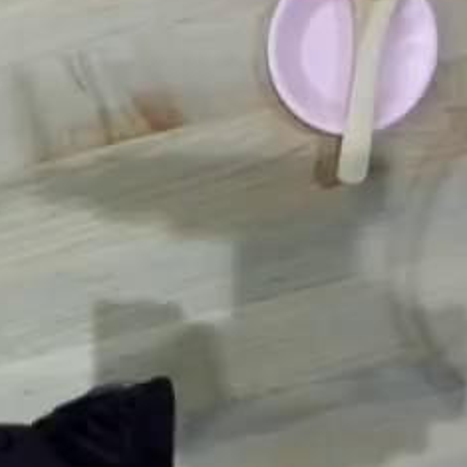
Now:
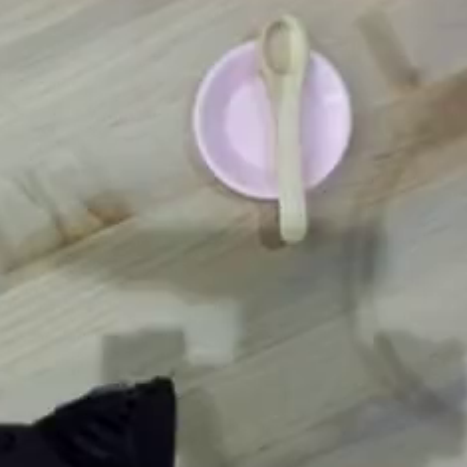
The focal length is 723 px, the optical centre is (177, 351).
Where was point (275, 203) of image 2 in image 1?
[338, 139]
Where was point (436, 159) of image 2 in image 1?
out of view
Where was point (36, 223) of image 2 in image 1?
[80, 114]
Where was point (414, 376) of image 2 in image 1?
[441, 345]
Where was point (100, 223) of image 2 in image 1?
[149, 126]
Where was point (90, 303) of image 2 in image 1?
[123, 210]
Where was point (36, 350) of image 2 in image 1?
[59, 250]
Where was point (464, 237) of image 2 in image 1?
out of view
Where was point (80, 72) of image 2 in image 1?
out of view
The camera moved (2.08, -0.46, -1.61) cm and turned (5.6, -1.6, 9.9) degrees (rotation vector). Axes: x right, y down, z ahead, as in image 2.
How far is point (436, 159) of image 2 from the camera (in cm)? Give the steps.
In image 1: out of view, so can't triangulate
Depth ≈ 37.6 cm
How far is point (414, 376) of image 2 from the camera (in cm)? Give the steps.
In image 1: (441, 345)
Lens distortion: small
Corrected for the turn = (441, 345) rotated by (-5.6, 1.6, -9.9) degrees = (465, 368)
Shift in x = 465 − 414 = 51 px
Pixels from centre = 465 − 177 = 288 px
Depth = (focal length × move right − pixels from centre × move ahead) / shift = (723 × 2.08 − 288 × (-1.61)) / 51 = (1503.84 − (-463.68)) / 51 = 1967.52 / 51 = 38.6 cm
